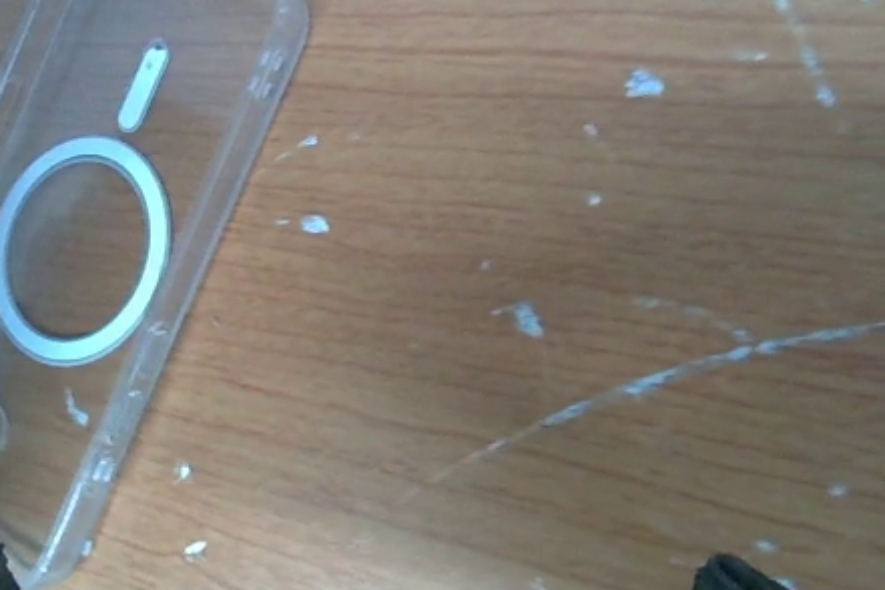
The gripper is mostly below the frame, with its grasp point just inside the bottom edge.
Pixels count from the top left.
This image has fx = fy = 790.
> Determine the axial distance between the fingertips and the case at pixel [157, 45].
126 millimetres
> tell me up or down in the wrist image to point at the case at pixel [157, 45]
up
> so is the case at pixel [157, 45] left of the tool tip or what
yes
